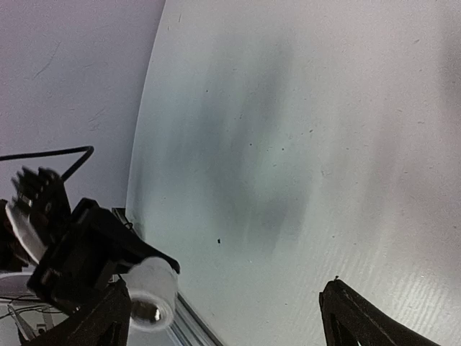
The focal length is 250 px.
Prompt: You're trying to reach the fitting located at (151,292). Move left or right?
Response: Left.

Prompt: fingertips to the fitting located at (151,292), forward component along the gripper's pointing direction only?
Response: 33 millimeters.

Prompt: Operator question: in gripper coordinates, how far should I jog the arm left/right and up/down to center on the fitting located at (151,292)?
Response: Left by 50 millimeters; down by 45 millimeters.

